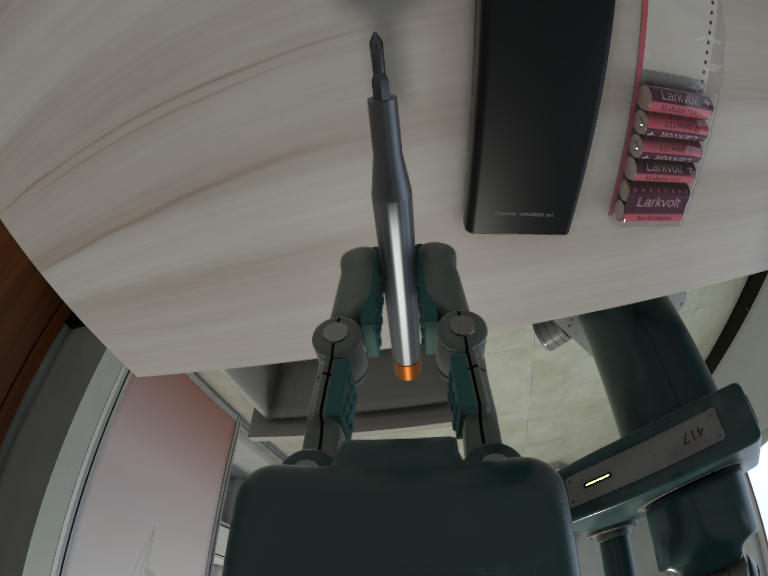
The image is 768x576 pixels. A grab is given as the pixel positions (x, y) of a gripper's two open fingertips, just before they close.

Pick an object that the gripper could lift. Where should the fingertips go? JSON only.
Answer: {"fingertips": [[604, 155], [705, 159]]}

